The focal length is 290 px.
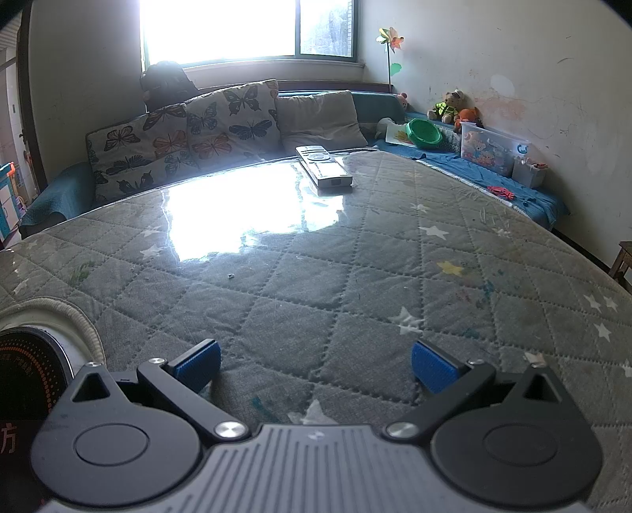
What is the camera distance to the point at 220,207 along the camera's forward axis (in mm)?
315

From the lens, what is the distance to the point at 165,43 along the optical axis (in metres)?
1.618

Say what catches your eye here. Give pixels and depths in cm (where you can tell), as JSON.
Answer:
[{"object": "green bowl", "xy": [425, 133], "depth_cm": 178.5}, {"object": "clear box", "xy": [490, 152]}]

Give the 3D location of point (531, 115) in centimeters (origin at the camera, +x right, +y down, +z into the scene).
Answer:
(137.6, -100.7, 128.4)

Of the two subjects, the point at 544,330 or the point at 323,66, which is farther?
the point at 323,66

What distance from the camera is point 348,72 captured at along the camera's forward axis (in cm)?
235.7

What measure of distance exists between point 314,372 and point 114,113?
1.943 metres

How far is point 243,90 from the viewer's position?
1.445 meters

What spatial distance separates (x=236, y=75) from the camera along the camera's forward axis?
1.929 meters

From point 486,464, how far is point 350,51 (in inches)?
129.97

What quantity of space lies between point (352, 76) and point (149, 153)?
83.16 inches

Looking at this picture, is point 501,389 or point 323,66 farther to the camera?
point 323,66

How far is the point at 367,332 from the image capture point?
176 mm

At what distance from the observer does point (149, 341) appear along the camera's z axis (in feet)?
0.549

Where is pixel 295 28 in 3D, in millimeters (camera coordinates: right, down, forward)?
(-188, -2290, 2025)

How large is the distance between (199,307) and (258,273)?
5.4 cm

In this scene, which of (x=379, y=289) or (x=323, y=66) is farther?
(x=323, y=66)

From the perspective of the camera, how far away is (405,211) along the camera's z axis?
12.23 inches
